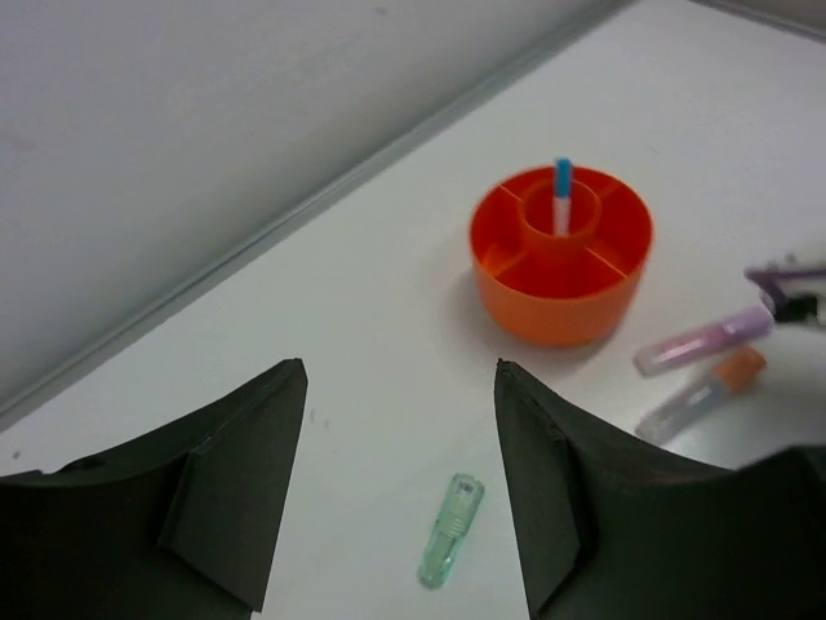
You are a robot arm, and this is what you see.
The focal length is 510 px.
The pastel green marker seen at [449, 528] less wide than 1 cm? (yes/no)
no
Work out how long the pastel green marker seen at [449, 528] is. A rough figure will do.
9 cm
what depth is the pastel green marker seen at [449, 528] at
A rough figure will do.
39 cm
